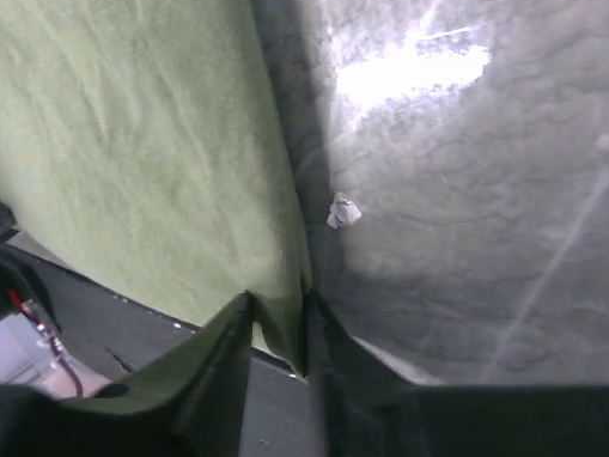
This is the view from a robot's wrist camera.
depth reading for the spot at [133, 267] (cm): 19.9
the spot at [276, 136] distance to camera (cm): 11.2
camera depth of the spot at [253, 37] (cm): 10.2
